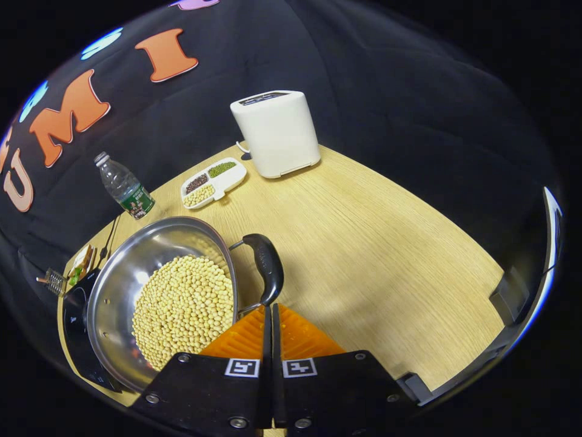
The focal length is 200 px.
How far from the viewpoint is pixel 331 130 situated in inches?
26.11

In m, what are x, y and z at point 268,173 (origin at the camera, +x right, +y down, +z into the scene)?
(-0.036, -0.085, 0.314)

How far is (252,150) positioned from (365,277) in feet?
0.856

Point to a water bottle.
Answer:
[123, 187]

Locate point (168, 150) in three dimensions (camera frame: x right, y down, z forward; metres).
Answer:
(-0.392, -0.259, 0.501)

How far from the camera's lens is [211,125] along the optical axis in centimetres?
52.7

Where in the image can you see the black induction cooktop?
(74,328)

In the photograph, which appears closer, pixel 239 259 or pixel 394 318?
pixel 394 318

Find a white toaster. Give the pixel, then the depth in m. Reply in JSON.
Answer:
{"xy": [278, 131], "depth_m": 0.262}

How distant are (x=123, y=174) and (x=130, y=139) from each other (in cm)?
34.0

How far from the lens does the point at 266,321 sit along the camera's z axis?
10.6 centimetres

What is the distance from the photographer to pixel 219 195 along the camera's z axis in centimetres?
32.1

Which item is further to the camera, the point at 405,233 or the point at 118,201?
the point at 118,201

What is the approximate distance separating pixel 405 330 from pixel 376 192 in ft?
0.679

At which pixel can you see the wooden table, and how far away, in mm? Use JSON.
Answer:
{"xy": [366, 254], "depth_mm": 197}

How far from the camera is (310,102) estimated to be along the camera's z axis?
571 millimetres

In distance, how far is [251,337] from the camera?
0.290 feet

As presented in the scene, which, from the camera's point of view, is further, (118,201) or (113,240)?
(113,240)

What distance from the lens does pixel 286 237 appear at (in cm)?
24.1

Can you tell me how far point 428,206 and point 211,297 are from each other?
1.005 feet

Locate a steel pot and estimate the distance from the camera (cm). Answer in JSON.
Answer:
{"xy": [123, 285], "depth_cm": 19.8}

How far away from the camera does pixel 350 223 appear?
0.764ft
